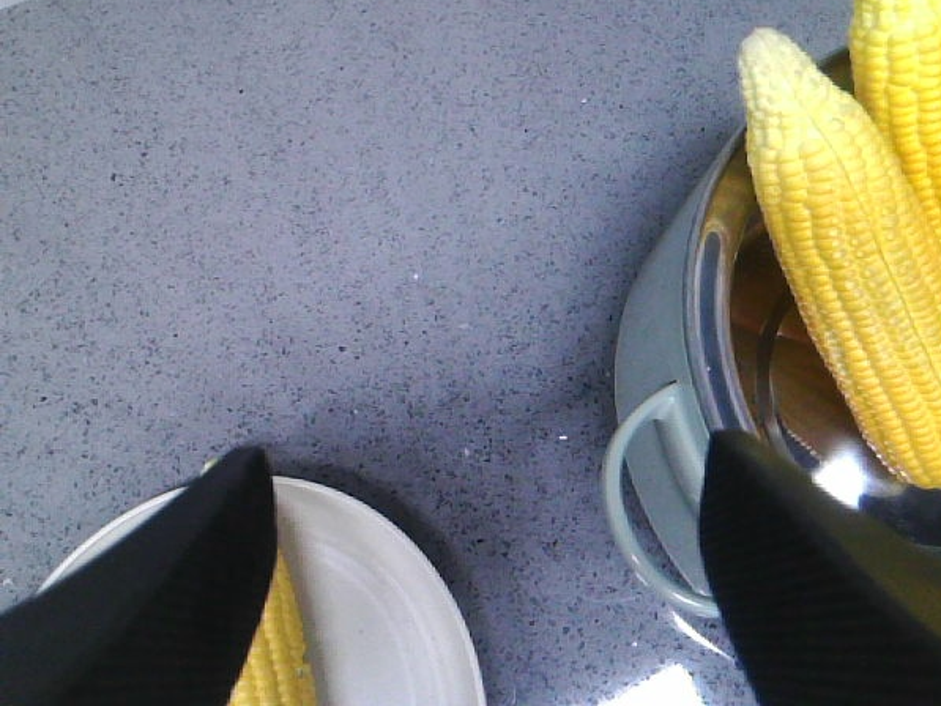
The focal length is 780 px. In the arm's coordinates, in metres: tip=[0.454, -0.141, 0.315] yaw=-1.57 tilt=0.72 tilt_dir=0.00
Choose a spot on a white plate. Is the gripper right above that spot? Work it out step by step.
White plate: pixel (386, 634)
Spot straight below the gripper: (472, 542)
Error right in the picture ≈ -0.036 m
Error up in the picture ≈ -0.038 m
Picture right, in the arm's axes = (cos(yaw), sin(yaw)) = (cos(-1.57), sin(-1.57)) = (0.001, -1.000)
Picture up, in the arm's axes = (-sin(yaw), cos(yaw)) = (1.000, 0.001)
Move = error right × picture right + error up × picture up = -0.036 × (0.001, -1.000) + (-0.038) × (1.000, 0.001) = (-0.038, 0.036) m
New position = tip + move = (0.454, -0.141) + (-0.038, 0.036) = (0.416, -0.105) m
Length of the move = √((-0.038)² + 0.036²) = 0.052 m
Lined up (within 0.02 m)? 0.052 ≥ 0.02, so no
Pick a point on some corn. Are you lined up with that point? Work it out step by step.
Corn: pixel (880, 297)
Spot straight below the gripper: (472, 542)
Error right in the picture ≈ 0.132 m
Error up in the picture ≈ 0.073 m
Picture right, in the arm's axes = (cos(yaw), sin(yaw)) = (cos(-1.57), sin(-1.57)) = (0.001, -1.000)
Picture up, in the arm's axes = (-sin(yaw), cos(yaw)) = (1.000, 0.001)
Move = error right × picture right + error up × picture up = 0.132 × (0.001, -1.000) + 0.073 × (1.000, 0.001) = (0.073, -0.132) m
New position = tip + move = (0.454, -0.141) + (0.073, -0.132) = (0.527, -0.273) m
Length of the move = √(0.073² + (-0.132)²) = 0.151 m
Lined up (within 0.02 m)? 0.151 ≥ 0.02, so no
